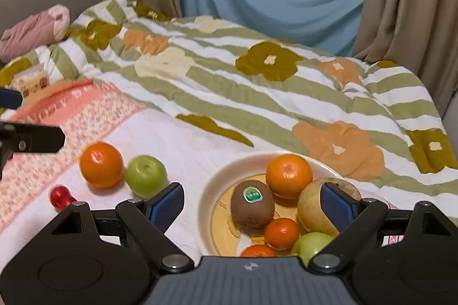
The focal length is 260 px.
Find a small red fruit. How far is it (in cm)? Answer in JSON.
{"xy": [59, 196], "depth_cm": 24.9}
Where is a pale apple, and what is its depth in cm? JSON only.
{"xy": [312, 207], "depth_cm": 25.1}
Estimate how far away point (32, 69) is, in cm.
67.8
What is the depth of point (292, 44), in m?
1.25
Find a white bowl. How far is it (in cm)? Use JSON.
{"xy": [212, 189], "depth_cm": 30.0}
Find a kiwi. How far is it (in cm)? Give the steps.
Position in the image: (252, 205)
Endpoints: (230, 207), (274, 207)
Span in the image = 274 - 230 = 44 px
Actual span ≈ 4.8 cm
Depth = focal length · actual span / span in the image = 260 · 4.8 / 44 = 28.4 cm
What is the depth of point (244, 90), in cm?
84.8
